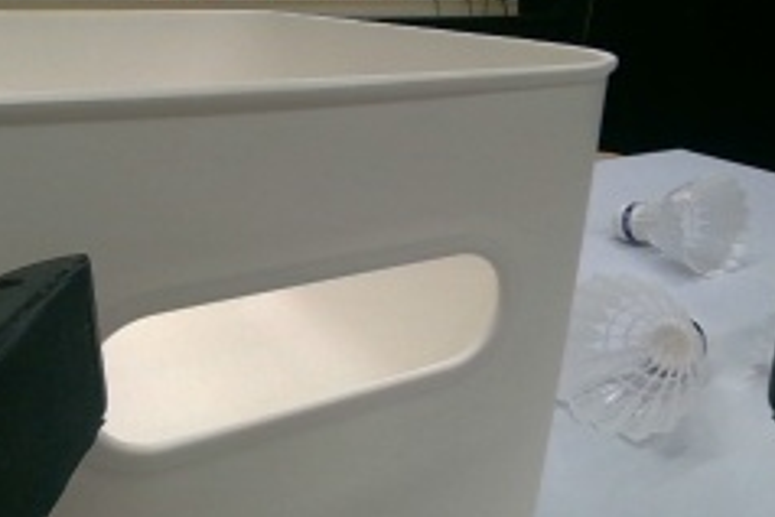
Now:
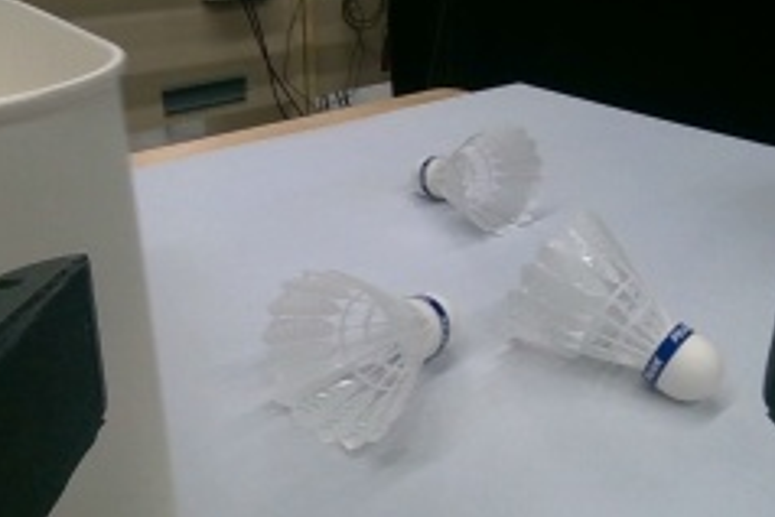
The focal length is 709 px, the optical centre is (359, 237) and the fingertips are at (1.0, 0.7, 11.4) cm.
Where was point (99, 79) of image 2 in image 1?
[589, 70]
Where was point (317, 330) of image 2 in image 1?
[585, 335]
